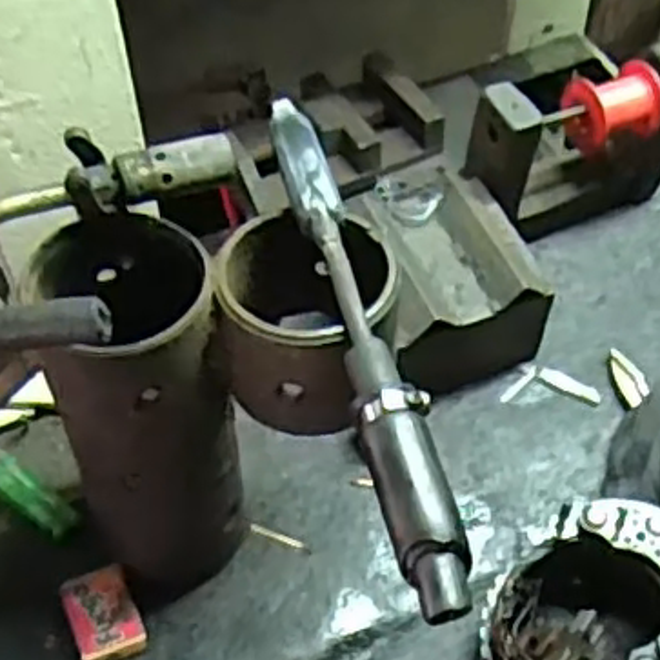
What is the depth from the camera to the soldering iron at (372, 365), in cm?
47.9
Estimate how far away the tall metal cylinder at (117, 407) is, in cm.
58.8
